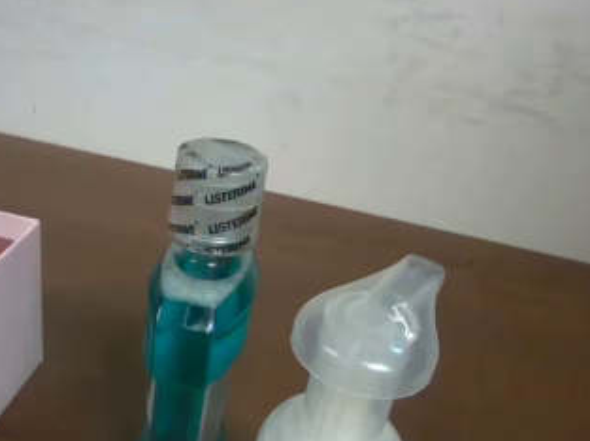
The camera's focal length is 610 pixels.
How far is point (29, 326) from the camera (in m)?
0.327
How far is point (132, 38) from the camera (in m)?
0.580
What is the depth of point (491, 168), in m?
0.575
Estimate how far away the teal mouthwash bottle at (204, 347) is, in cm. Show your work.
Real size ≈ 3.3 cm
Edge pixels: (145, 336), (238, 354)
Size in the image = √((238 - 145)² + (354 - 336)²) = 95 px
Distance = focal length × real size / size in the image = 610 × 3.3 / 95 = 21.2 cm
